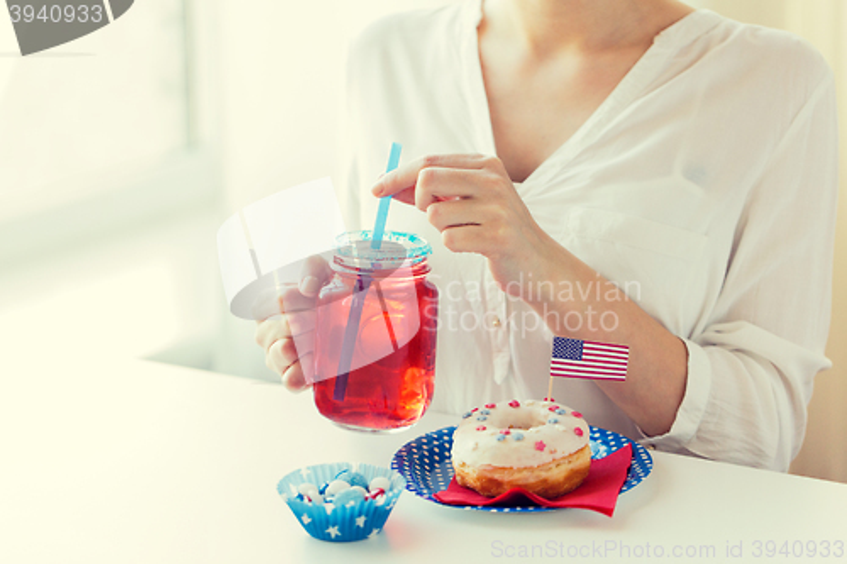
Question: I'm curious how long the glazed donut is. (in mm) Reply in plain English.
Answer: Looks like 90 mm.

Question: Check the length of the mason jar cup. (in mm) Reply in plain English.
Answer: Somewhere around 133 mm.

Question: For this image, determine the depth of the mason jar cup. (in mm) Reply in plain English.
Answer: Somewhere near 762 mm.

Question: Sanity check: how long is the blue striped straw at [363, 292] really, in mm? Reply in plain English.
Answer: Best guess, 174 mm.

